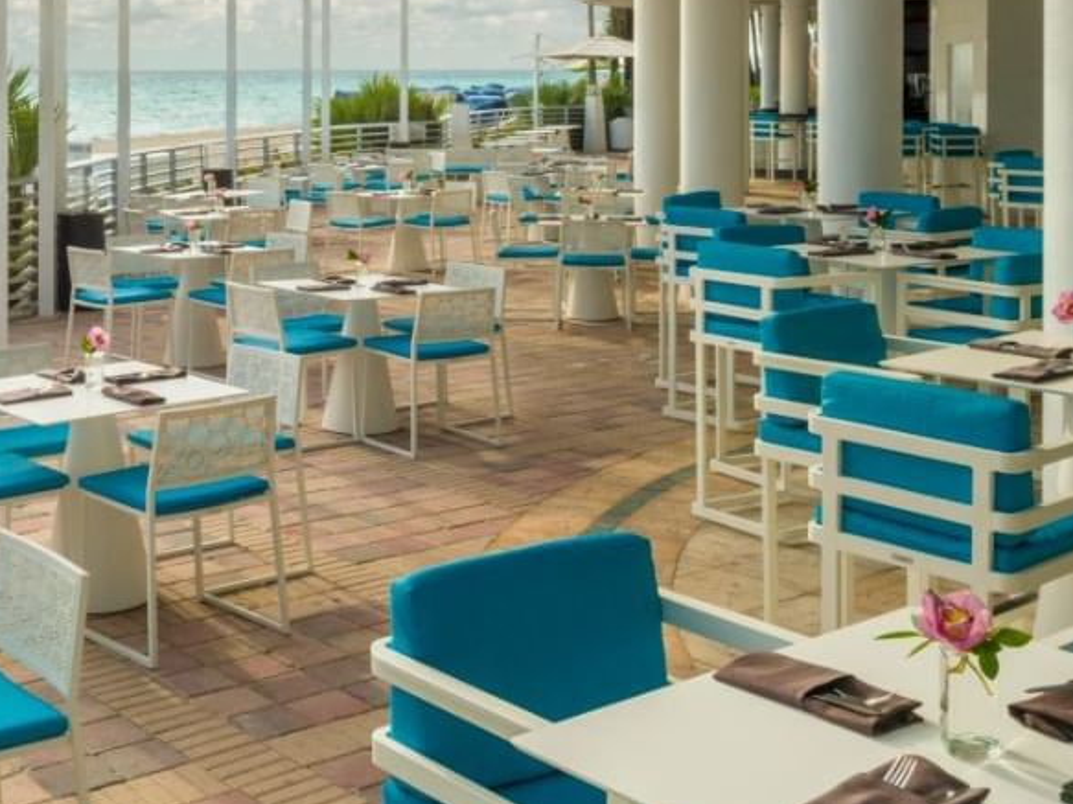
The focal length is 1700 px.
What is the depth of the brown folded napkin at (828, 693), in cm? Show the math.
Endpoints: (732, 657), (912, 723)
Actual size ≈ 28.4 cm
Size in the image = √((912 − 732)² + (723 − 657)²) = 192 px
Distance from the camera = focal length × actual size ÷ size in the image = 1700 × 28.4 ÷ 192 = 251.5 cm
